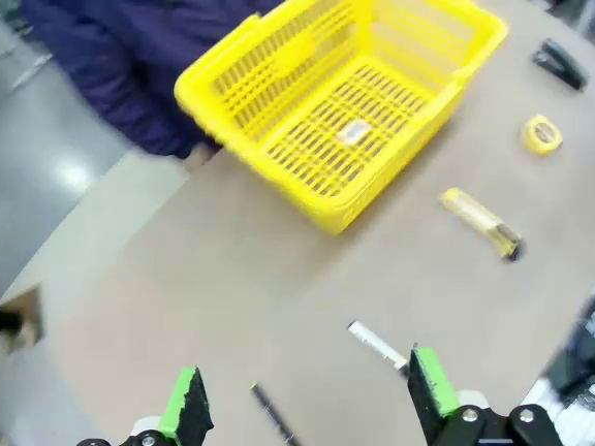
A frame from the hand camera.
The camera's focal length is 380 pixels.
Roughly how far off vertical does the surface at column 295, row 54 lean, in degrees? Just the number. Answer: 8
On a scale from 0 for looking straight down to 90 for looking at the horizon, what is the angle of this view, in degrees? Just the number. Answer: 22
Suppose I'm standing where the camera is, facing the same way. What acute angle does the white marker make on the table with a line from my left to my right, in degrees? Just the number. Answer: 40
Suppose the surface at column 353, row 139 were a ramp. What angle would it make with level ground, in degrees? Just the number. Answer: 2
